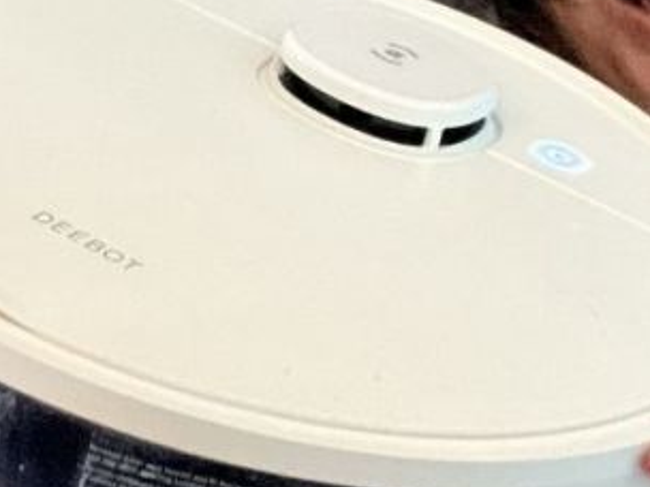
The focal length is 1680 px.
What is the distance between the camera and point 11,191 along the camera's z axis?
0.46 meters

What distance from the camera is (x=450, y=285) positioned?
1.55 ft

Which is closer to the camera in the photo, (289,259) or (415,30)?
(289,259)

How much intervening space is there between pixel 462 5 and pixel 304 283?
306 mm

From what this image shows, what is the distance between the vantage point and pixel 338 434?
0.40 meters

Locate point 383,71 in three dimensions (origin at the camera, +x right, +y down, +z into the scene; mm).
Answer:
(19, -56, 549)

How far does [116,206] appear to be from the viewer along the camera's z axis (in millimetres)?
465

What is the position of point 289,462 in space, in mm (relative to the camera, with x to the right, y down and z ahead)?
(-8, 52, 398)

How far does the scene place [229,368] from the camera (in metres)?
0.41

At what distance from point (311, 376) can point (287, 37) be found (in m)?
0.18

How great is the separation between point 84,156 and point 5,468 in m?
0.11

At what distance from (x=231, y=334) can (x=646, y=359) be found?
0.12m

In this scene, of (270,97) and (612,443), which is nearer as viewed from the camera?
(612,443)

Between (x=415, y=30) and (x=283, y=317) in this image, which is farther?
(x=415, y=30)

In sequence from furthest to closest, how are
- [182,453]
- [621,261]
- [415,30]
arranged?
[415,30] > [621,261] > [182,453]

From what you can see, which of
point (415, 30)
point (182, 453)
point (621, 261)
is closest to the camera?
point (182, 453)

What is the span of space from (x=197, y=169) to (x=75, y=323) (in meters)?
0.09

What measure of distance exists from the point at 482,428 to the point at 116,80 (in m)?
0.19

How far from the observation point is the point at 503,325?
461mm

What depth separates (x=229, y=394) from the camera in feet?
1.32

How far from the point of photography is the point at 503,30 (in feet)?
2.20

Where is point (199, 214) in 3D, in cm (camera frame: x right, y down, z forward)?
(-4, -1, 47)

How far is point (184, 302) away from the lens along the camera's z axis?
432 mm
